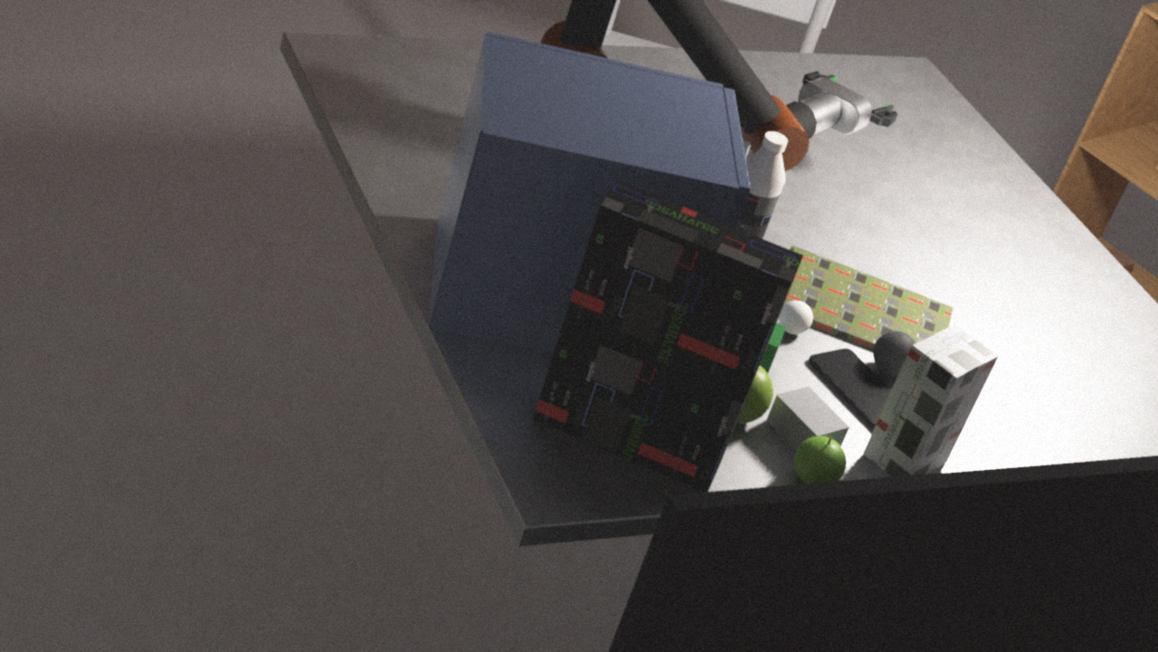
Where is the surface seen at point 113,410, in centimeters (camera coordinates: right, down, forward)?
(-76.1, 13.8, 305.4)

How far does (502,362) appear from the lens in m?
2.183

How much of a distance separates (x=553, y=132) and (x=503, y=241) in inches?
5.48

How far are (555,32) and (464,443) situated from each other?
94.0 cm

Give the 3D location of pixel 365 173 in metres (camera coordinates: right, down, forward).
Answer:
(-0.278, -0.198, 2.429)

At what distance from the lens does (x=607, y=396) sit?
6.769 ft

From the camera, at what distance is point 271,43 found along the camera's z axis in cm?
413.7

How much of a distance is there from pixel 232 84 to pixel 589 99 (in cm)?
195.7

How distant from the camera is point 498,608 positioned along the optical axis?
2919mm

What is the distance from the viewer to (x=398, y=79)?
264.6cm

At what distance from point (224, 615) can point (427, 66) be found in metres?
0.861

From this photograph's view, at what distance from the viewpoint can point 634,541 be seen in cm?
312.8

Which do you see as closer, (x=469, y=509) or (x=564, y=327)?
(x=564, y=327)

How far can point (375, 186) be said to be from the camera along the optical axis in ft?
7.908

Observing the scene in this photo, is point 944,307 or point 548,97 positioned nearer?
point 548,97

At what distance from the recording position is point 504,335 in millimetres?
2203
